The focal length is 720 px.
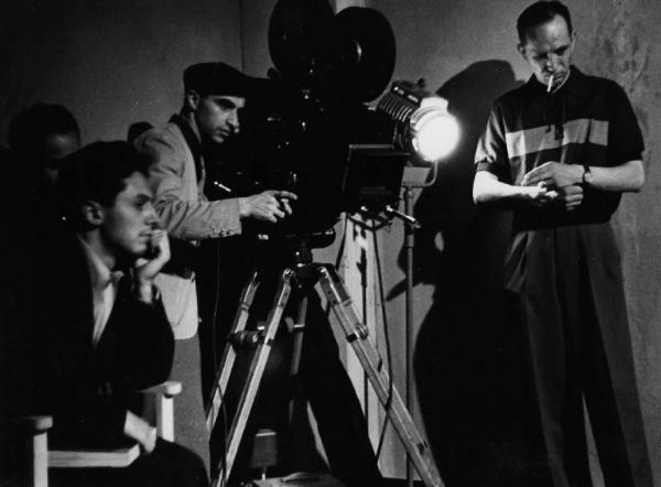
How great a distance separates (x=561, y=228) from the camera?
2158 mm

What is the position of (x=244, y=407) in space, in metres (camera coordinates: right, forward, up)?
(-0.22, 1.85, -0.42)

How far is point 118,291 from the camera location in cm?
175

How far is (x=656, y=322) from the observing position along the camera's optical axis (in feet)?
7.54

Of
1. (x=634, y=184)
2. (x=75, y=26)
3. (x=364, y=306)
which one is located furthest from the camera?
(x=364, y=306)

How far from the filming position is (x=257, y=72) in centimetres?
244

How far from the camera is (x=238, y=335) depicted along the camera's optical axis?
76.9 inches

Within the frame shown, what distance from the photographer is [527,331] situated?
2152 millimetres

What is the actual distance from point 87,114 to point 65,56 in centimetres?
14

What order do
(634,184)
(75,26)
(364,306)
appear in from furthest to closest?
(364,306), (634,184), (75,26)

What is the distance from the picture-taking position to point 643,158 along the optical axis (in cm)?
233

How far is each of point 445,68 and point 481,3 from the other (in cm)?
25

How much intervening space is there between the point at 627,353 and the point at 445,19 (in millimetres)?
1283

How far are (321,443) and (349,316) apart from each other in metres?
0.73

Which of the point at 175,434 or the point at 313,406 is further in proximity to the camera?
the point at 313,406

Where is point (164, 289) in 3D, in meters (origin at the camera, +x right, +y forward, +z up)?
(-0.44, 1.93, -0.12)

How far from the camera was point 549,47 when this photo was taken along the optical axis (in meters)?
2.15

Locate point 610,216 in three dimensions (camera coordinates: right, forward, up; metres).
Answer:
(0.86, 2.21, 0.08)

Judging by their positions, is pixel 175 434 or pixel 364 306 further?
pixel 364 306

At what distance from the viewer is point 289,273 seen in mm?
1964

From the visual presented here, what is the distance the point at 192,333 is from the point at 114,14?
0.88 metres

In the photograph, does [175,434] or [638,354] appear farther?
[638,354]

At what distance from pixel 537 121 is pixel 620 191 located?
0.33 m
